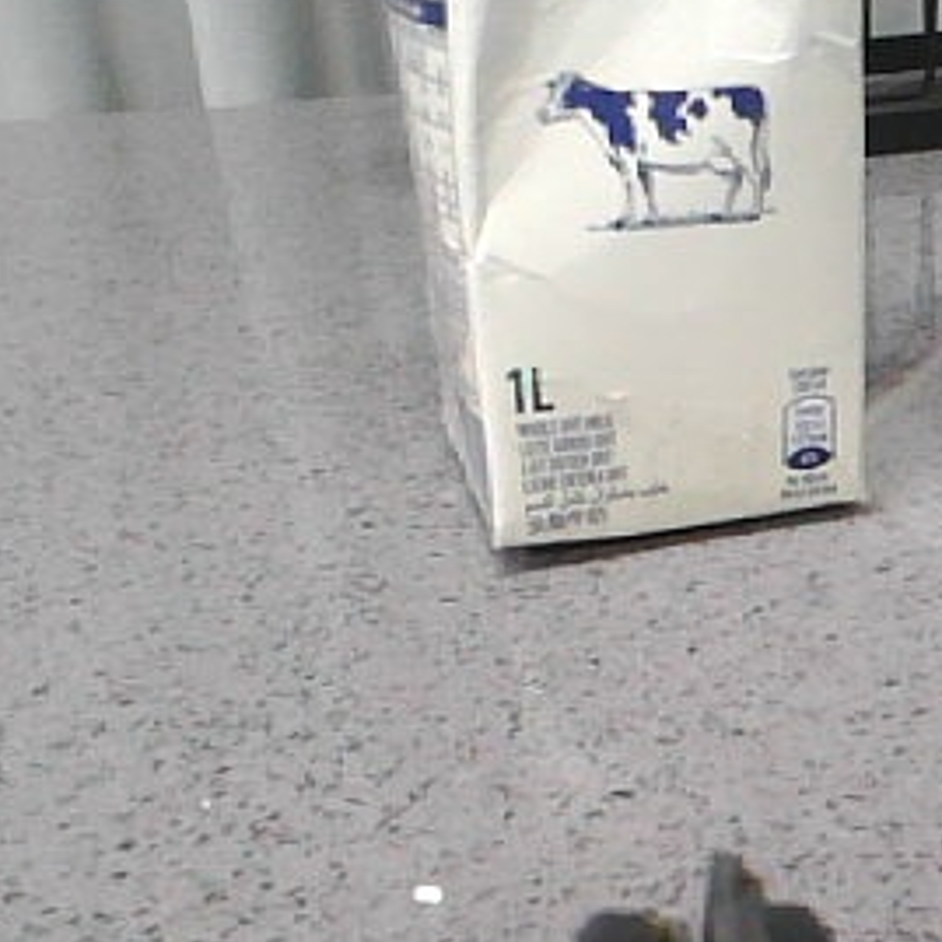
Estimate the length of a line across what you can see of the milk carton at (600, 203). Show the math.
Real size: about 7.8 cm
Endpoints: (421, 205), (859, 201)
Size in pixels = sqrt((859 - 421)^2 + (205 - 201)^2) = 438 px
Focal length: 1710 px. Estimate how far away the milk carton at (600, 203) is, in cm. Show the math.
Distance = focal length * real size / size in pixels = 1710 * 7.8 / 438 = 30.5 cm
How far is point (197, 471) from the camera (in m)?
0.38
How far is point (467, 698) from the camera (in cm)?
28.2
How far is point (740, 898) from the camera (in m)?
0.12
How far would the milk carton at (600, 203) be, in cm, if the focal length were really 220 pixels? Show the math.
Distance = focal length * real size / size in pixels = 220 * 7.8 / 438 = 3.9 cm
